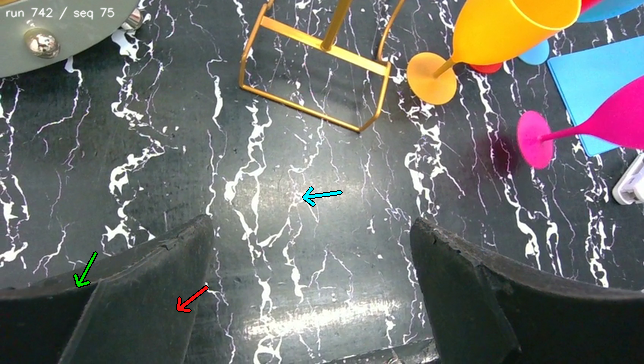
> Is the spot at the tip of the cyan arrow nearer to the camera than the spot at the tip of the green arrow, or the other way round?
the spot at the tip of the green arrow
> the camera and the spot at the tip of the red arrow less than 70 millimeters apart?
no
